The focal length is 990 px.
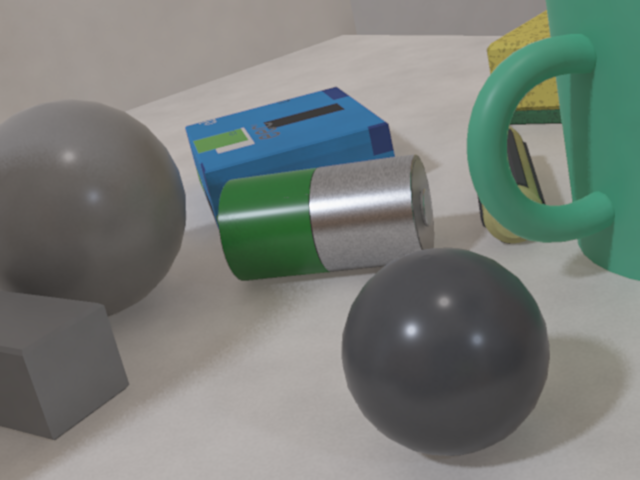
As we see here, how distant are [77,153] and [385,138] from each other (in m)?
0.126

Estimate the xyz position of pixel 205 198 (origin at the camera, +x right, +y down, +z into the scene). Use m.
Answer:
(-0.048, -0.017, 0.418)

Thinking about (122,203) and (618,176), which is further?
(122,203)

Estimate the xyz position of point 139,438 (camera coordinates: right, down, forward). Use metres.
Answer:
(-0.044, 0.049, 0.243)

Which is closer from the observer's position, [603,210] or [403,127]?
[603,210]

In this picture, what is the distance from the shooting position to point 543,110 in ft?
1.344

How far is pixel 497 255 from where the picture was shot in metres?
0.299

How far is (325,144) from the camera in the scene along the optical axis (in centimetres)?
36.4

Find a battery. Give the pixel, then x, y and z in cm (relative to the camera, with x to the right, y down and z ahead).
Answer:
(326, 218), at (0.2, -0.6, 29.4)

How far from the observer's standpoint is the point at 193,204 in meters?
0.414

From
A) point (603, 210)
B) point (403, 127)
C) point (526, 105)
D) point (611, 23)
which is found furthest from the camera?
point (403, 127)

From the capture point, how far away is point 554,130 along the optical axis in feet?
1.317

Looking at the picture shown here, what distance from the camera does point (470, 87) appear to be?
497 mm

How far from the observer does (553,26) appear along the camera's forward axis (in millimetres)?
263

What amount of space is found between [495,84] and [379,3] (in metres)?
2.725

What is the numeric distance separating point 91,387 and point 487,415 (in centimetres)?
11.5

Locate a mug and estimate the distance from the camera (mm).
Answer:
[588,132], 260 mm

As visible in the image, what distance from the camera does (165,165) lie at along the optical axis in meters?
0.303
